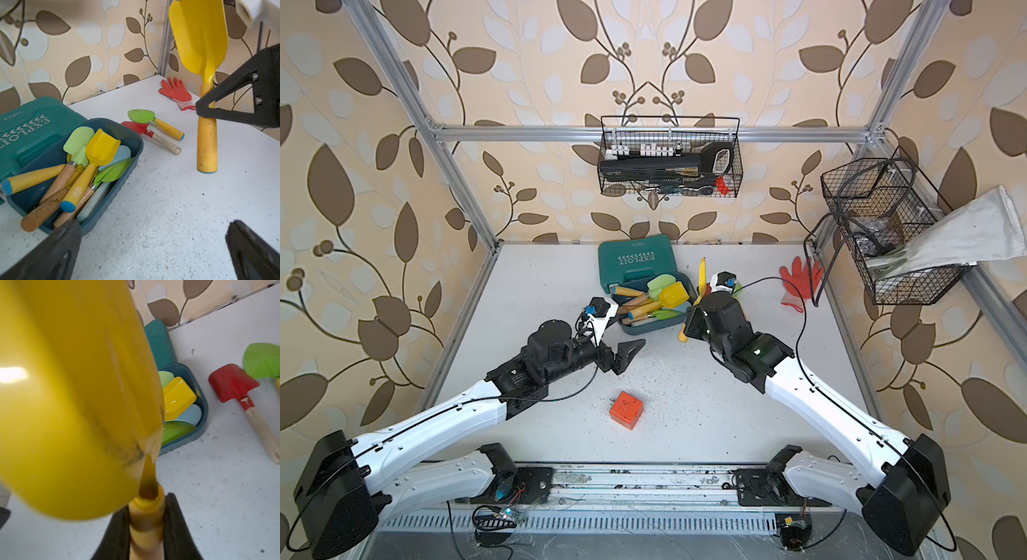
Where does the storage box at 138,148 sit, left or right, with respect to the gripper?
Left.

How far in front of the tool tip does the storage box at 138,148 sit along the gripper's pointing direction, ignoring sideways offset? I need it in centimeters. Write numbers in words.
Twenty-seven centimetres.

